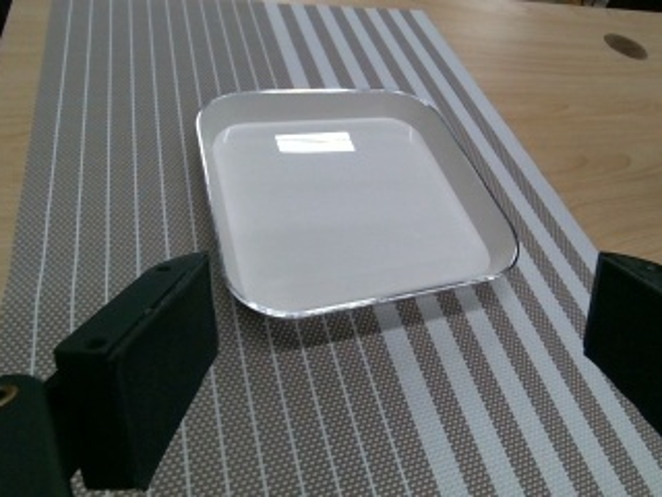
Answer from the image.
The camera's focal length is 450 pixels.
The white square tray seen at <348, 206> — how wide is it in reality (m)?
I'd put it at 0.151 m.
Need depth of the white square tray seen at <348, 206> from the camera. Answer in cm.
25.0 cm or so.
